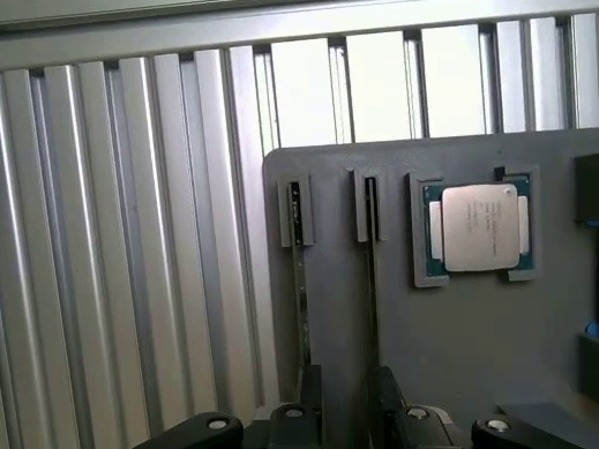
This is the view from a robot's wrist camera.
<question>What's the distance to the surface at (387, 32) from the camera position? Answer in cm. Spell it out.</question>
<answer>Twenty-four centimetres</answer>
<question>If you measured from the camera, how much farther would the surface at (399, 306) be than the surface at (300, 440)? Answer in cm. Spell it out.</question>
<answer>Fourteen centimetres</answer>
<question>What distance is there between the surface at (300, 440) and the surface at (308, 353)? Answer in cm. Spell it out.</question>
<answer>Fifteen centimetres</answer>
